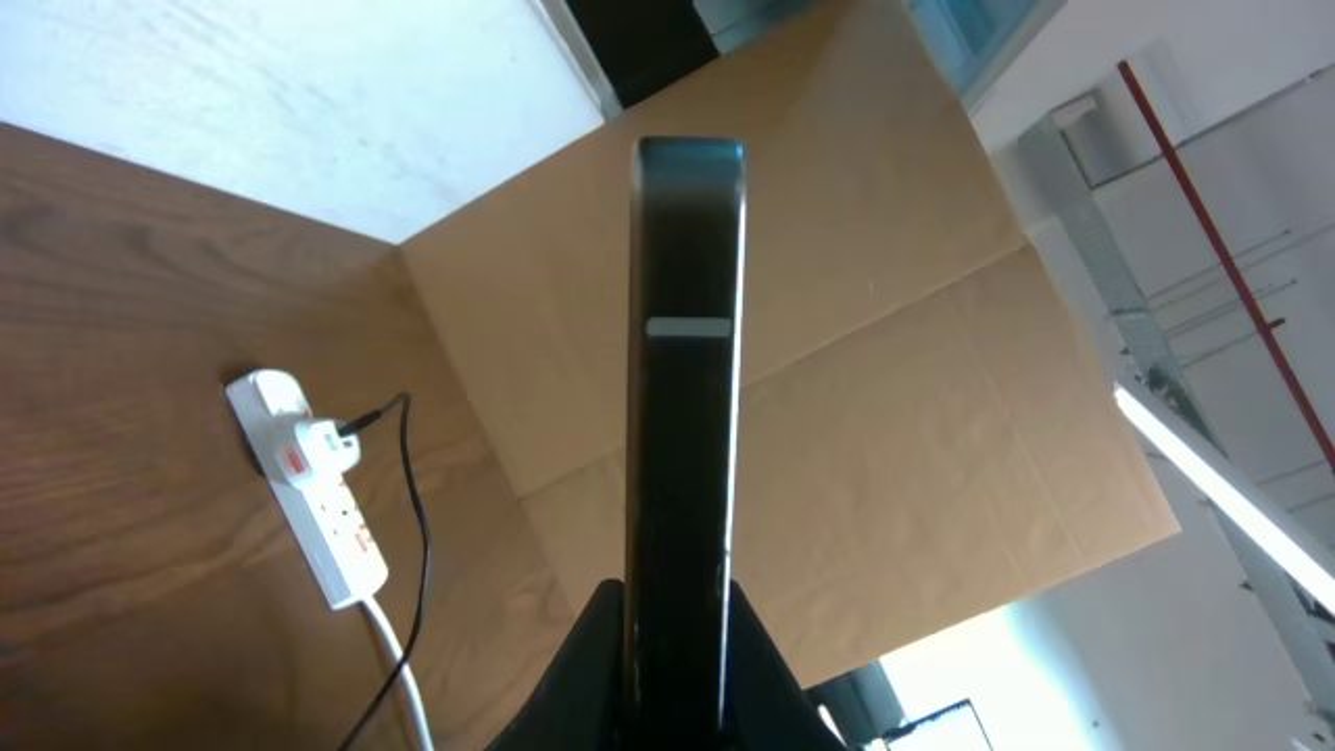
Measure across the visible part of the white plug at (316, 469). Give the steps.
True span ~ 21.0 cm
Endpoints: (267, 370), (377, 590)
Apparent span = sqrt((377 - 267)**2 + (590 - 370)**2) = 246 px
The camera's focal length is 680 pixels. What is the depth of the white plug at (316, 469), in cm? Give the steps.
Depth = focal length * true span / apparent span = 680 * 21.0 / 246 = 58.0 cm
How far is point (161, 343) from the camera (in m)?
0.519
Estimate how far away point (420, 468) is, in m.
0.795
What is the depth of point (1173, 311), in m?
3.149
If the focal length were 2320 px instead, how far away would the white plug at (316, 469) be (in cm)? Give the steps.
Depth = focal length * true span / apparent span = 2320 * 21.0 / 246 = 198.0 cm
